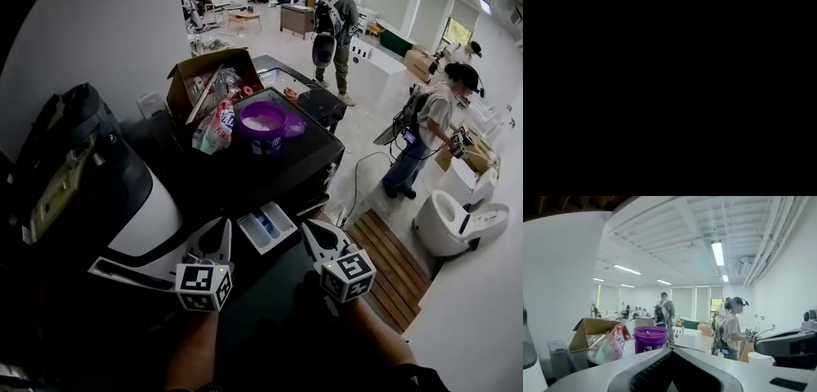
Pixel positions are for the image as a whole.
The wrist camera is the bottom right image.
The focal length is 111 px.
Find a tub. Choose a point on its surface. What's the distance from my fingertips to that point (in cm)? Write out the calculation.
Where the fingertips would meet: at (678, 344), depth ≈ 11.0 cm
Tub: at (650, 340), depth ≈ 43.2 cm
Ahead = object depth - fingertip depth = 43.2 - 11.0 = 32.2 cm
Right of the fingertips ≈ -9.0 cm
Down from the fingertips ≈ 13.7 cm
Total distance = √(ahead² + right² + down²) = √(32.2² + (-9.0)² + 13.7²) = 36.1 cm
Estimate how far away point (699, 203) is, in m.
1.357
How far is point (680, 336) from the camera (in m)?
3.043
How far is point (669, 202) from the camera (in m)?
1.154
